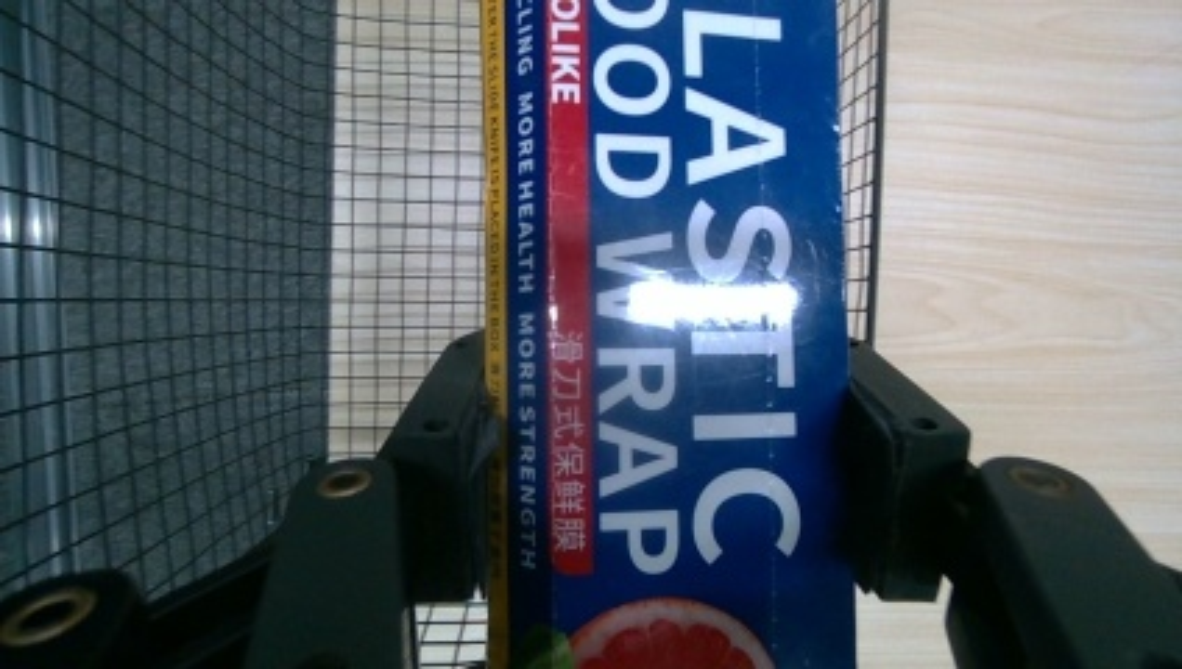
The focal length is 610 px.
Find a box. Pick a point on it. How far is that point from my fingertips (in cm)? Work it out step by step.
Where the fingertips would meet: pixel (642, 375), depth ≈ 11.4 cm
Box: pixel (670, 374), depth ≈ 7.9 cm
Forward = object depth - fingertip depth = 7.9 - 11.4 = -3.5 cm
Right of the fingertips ≈ 0.1 cm
Down from the fingertips ≈ -0.2 cm
Straight-line distance = √(forward² + right² + down²) = √((-3.5)² + 0.1² + (-0.2)²) = 3.5 cm
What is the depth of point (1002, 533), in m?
0.06
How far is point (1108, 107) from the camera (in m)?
0.37
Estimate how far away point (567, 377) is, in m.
0.08
